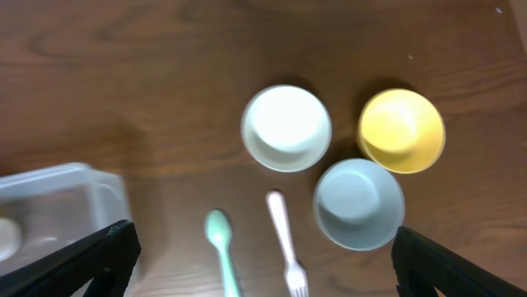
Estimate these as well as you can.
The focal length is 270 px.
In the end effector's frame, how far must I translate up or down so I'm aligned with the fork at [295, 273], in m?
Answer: 0.249 m down.
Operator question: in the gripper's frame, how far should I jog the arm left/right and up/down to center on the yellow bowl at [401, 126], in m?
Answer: 0.218 m right and 0.072 m down.
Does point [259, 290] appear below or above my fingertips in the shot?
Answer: Below.
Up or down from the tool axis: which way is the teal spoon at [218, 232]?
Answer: Down.
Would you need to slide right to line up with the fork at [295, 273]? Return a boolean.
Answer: True
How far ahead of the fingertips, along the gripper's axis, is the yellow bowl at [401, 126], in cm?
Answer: 32.3 cm.
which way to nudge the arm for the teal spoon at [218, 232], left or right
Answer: Left.
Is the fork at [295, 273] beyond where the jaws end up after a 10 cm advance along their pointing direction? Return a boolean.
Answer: True
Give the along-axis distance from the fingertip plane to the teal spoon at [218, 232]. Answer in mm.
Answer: 224 mm.
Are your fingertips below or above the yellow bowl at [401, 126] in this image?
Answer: Below.
